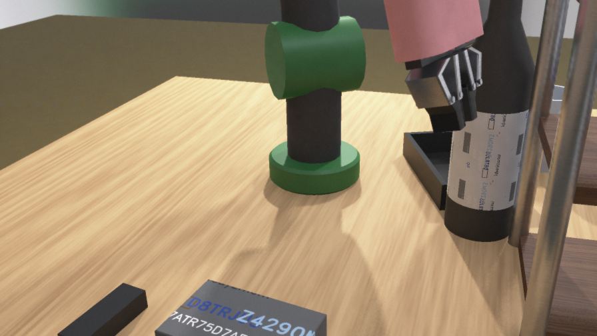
<question>Depth estimate for the spot at pixel (11, 206), please. A rough figure will do.</question>
<answer>The z-distance from the camera to the spot at pixel (11, 206) is 734 millimeters.</answer>
<question>Compare the depth of the spot at pixel (302, 195) and the spot at pixel (213, 306); which is closer to the camera?</question>
<answer>Measured from the camera, the closer of the spot at pixel (302, 195) and the spot at pixel (213, 306) is the spot at pixel (213, 306).</answer>
<question>How far does the camera sit from the spot at pixel (566, 95)? A rough figure will do.</question>
<answer>The depth of the spot at pixel (566, 95) is 395 millimeters.</answer>
<question>what depth is the spot at pixel (385, 189) at
A rough figure will do.</question>
<answer>The estimated depth of the spot at pixel (385, 189) from the camera is 757 millimeters.</answer>
